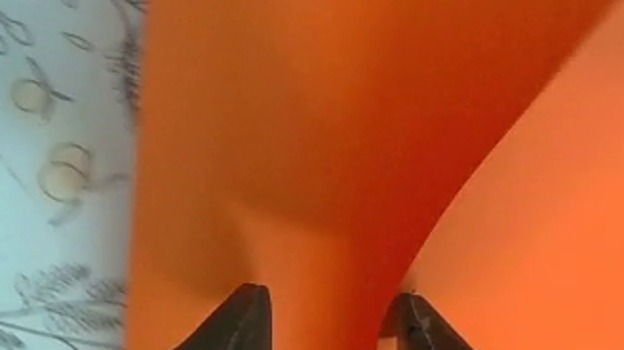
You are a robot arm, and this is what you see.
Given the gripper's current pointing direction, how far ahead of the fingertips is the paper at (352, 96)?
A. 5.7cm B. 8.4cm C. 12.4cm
A.
